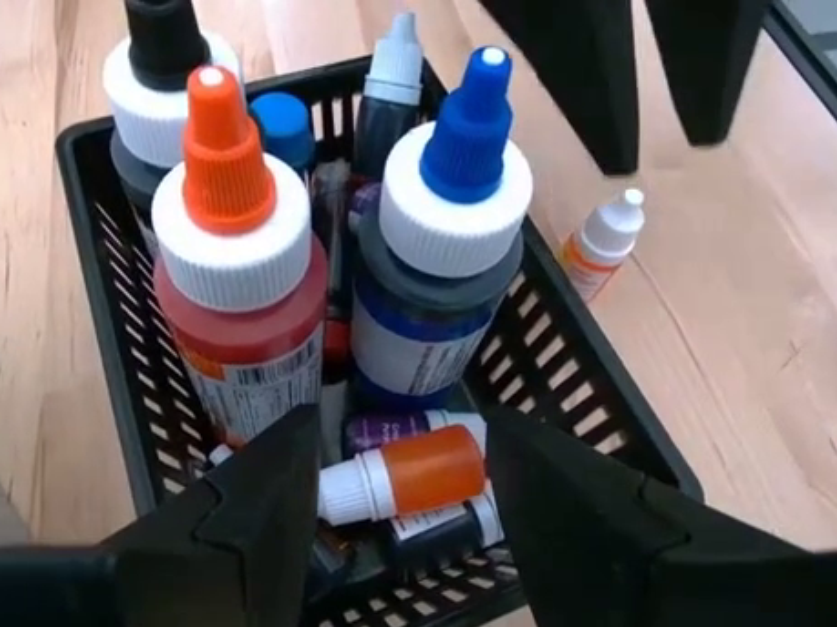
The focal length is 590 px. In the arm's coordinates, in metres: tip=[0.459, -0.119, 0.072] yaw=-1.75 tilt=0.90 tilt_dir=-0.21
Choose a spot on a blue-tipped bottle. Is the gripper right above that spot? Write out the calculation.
Blue-tipped bottle: at (444, 239)
Spot straight below the gripper: (388, 500)
Offset right in the picture: about 0.005 m
Offset up in the picture: about 0.027 m
Picture right, in the arm's axes = (cos(yaw), sin(yaw)) = (cos(-1.75), sin(-1.75)) = (-0.178, -0.984)
Picture up, in the arm's axes = (-sin(yaw), cos(yaw)) = (0.984, -0.178)
Move = offset right * picture right + offset up * picture up = 0.005 * (-0.178, -0.984) + 0.027 * (0.984, -0.178) = (0.026, -0.010) m
Goal = tip + move = (0.459, -0.119) + (0.026, -0.010) = (0.485, -0.129) m
Length of the move = sqrt(0.026^2 + (-0.010)^2) = 0.028 m
Lined up (within 0.02 m)? 0.028 >= 0.02, so no
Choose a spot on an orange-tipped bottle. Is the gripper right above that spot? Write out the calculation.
Orange-tipped bottle: at (241, 270)
Spot straight below the gripper: (388, 500)
Offset right in the picture: about -0.030 m
Offset up in the picture: about 0.017 m
Picture right, in the arm's axes = (cos(yaw), sin(yaw)) = (cos(-1.75), sin(-1.75)) = (-0.178, -0.984)
Picture up, in the arm's axes = (-sin(yaw), cos(yaw)) = (0.984, -0.178)
Move = offset right * picture right + offset up * picture up = -0.030 * (-0.178, -0.984) + 0.017 * (0.984, -0.178) = (0.022, 0.026) m
Goal = tip + move = (0.459, -0.119) + (0.022, 0.026) = (0.481, -0.093) m
Length of the move = sqrt(0.022^2 + 0.026^2) = 0.034 m
Lined up (within 0.02 m)? 0.034 >= 0.02, so no
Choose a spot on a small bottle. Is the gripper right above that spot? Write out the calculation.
Small bottle: at (597, 246)
Spot straight below the gripper: (388, 500)
Offset right in the picture: about 0.067 m
Offset up in the picture: about 0.078 m
Picture right, in the arm's axes = (cos(yaw), sin(yaw)) = (cos(-1.75), sin(-1.75)) = (-0.178, -0.984)
Picture up, in the arm's axes = (-sin(yaw), cos(yaw)) = (0.984, -0.178)
Move = offset right * picture right + offset up * picture up = 0.067 * (-0.178, -0.984) + 0.078 * (0.984, -0.178) = (0.065, -0.080) m
Goal = tip + move = (0.459, -0.119) + (0.065, -0.080) = (0.524, -0.199) m
Length of the move = sqrt(0.065^2 + (-0.080)^2) = 0.103 m
Lined up (within 0.02 m)? 0.103 >= 0.02, so no
